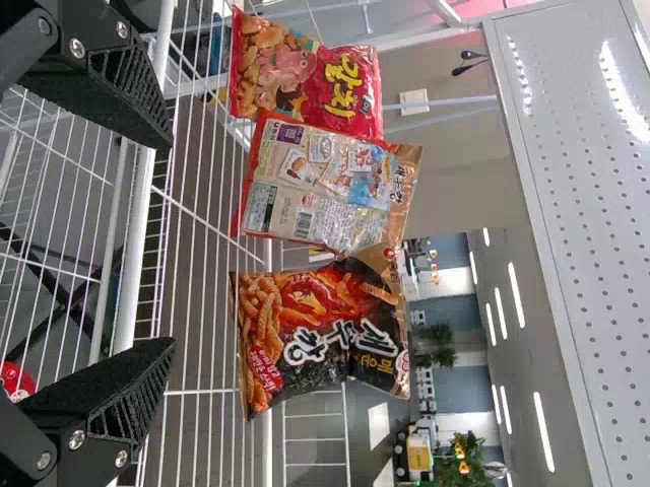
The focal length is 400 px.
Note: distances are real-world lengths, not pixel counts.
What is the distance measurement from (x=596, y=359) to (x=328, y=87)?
0.447 metres

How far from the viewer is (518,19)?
0.574m

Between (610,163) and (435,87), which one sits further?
(435,87)

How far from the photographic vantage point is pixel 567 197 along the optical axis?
0.476m

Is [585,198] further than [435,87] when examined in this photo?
No

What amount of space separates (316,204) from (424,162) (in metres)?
1.253

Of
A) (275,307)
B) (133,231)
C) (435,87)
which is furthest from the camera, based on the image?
(435,87)

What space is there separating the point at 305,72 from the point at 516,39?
30.7 centimetres

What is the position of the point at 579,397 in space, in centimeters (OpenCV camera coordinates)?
(25.7, 16.1, 40.7)

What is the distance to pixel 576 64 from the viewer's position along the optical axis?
1.735 ft

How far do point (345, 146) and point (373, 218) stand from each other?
0.095m

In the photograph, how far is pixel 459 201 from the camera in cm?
189.0

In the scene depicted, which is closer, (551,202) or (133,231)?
(133,231)

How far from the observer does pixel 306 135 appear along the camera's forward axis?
49.1 cm

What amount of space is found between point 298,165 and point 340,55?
0.179 meters

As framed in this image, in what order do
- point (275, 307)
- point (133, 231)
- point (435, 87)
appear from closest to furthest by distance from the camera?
point (133, 231) → point (275, 307) → point (435, 87)

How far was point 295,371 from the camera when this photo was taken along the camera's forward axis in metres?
0.412

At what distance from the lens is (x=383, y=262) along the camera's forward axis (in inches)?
17.39

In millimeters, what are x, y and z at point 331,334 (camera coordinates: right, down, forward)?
(2, 97, 414)

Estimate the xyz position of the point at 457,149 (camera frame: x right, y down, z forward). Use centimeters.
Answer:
(51.7, -37.1, 161.5)

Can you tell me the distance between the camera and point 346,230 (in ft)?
1.624

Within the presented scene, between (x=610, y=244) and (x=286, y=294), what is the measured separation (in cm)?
36.9

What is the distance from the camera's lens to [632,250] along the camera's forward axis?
0.441 m
